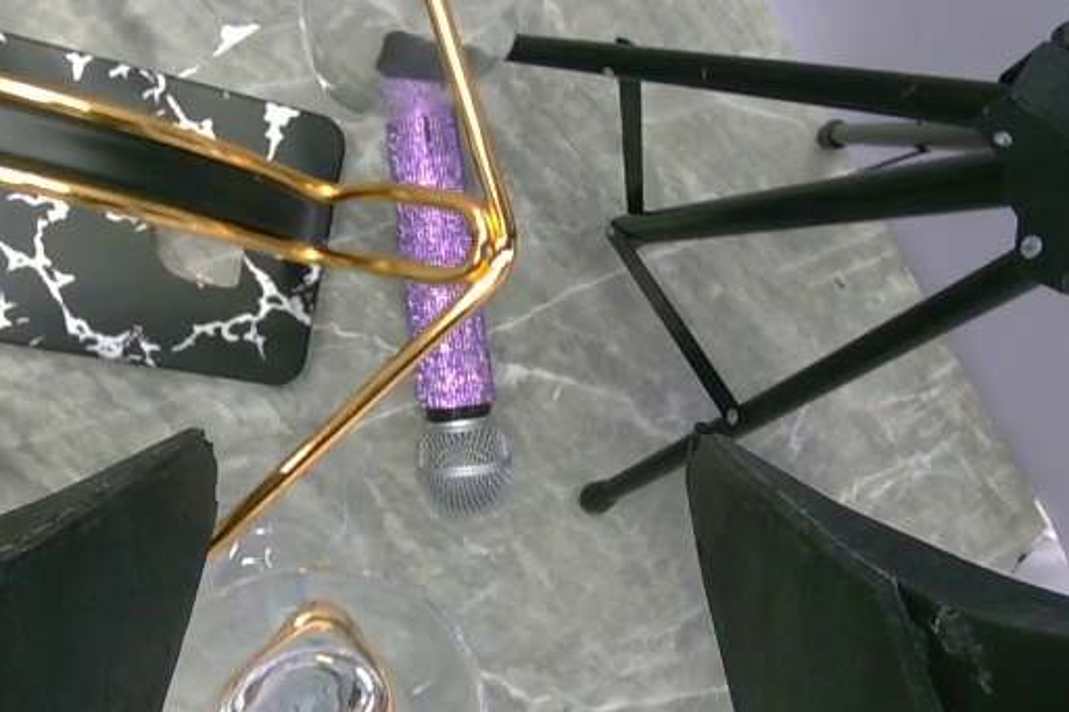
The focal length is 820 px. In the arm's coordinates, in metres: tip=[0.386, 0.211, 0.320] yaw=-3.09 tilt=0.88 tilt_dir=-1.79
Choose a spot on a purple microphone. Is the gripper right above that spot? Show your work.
Purple microphone: at (460, 449)
Where the gripper would land: (300, 361)
Gap right in the image ≈ 0.079 m
Gap up in the image ≈ -0.046 m
Image right, in the arm's axes = (cos(yaw), sin(yaw)) = (cos(-3.09), sin(-3.09)) = (-0.999, -0.052)
Image up, in the arm's axes = (-sin(yaw), cos(yaw)) = (0.052, -0.999)
Move = gap right · image right + gap up · image up = 0.079 · (-0.999, -0.052) + (-0.046) · (0.052, -0.999) = (-0.081, 0.042) m
Goal = tip + move = (0.386, 0.211) + (-0.081, 0.042) = (0.305, 0.253) m
Distance to move = √((-0.081)² + 0.042²) = 0.091 m
Lined up (within 0.02 m)? 0.091 ≥ 0.02, so no
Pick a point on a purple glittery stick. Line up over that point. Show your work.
Purple glittery stick: at (452, 376)
Where the gripper would land: (300, 361)
Gap right in the image ≈ 0.076 m
Gap up in the image ≈ -0.008 m
Image right, in the arm's axes = (cos(yaw), sin(yaw)) = (cos(-3.09), sin(-3.09)) = (-0.999, -0.052)
Image up, in the arm's axes = (-sin(yaw), cos(yaw)) = (0.052, -0.999)
Move = gap right · image right + gap up · image up = 0.076 · (-0.999, -0.052) + (-0.008) · (0.052, -0.999) = (-0.076, 0.004) m
Goal = tip + move = (0.386, 0.211) + (-0.076, 0.004) = (0.310, 0.215) m
Distance to move = √((-0.076)² + 0.004²) = 0.076 m
Lined up to begin with (within 0.02 m)? 0.076 ≥ 0.02, so no
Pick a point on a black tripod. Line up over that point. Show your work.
Black tripod: at (1044, 132)
Where the gripper would land: (300, 361)
Gap right in the image ≈ 0.164 m
Gap up in the image ≈ 0.071 m
Image right, in the arm's axes = (cos(yaw), sin(yaw)) = (cos(-3.09), sin(-3.09)) = (-0.999, -0.052)
Image up, in the arm's axes = (-sin(yaw), cos(yaw)) = (0.052, -0.999)
Move = gap right · image right + gap up · image up = 0.164 · (-0.999, -0.052) + 0.071 · (0.052, -0.999) = (-0.160, -0.079) m
Goal = tip + move = (0.386, 0.211) + (-0.160, -0.079) = (0.226, 0.132) m
Distance to move = √((-0.160)² + (-0.079)²) = 0.178 m
Lined up to begin with (within 0.02 m)? 0.178 ≥ 0.02, so no
